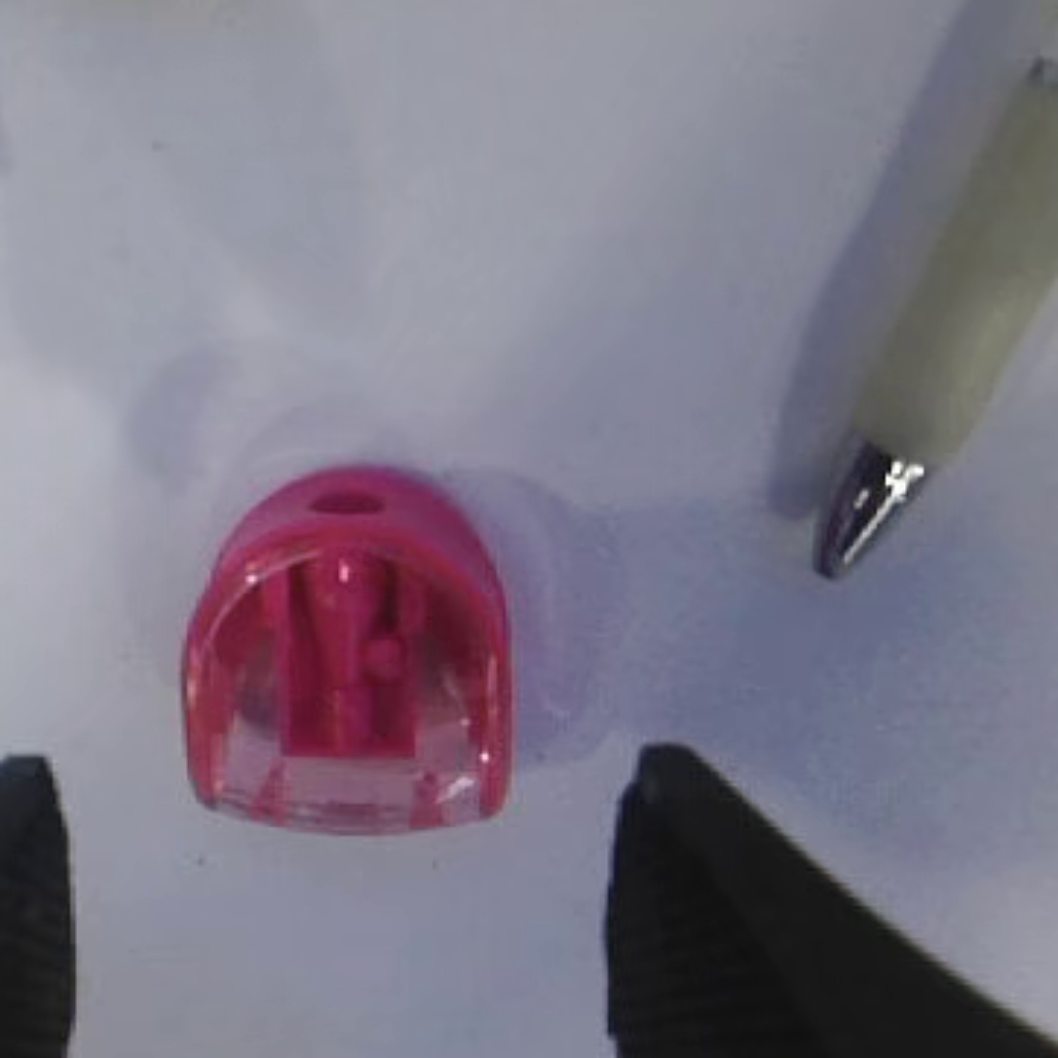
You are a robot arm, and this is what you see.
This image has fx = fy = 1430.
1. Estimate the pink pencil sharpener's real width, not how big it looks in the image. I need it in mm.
Edge to edge, the pink pencil sharpener spans 35 mm.
